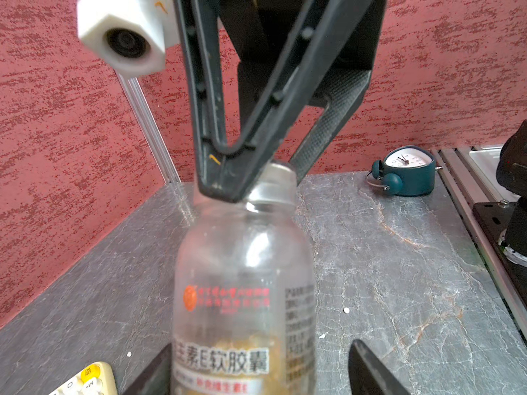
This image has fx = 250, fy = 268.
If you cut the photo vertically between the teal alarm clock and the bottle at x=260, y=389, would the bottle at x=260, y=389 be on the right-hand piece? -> No
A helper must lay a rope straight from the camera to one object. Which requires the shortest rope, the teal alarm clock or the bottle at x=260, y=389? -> The bottle
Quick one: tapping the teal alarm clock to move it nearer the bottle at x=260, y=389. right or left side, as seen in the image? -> Right
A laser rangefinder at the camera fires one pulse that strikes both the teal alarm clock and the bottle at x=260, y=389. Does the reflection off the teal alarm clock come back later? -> Yes
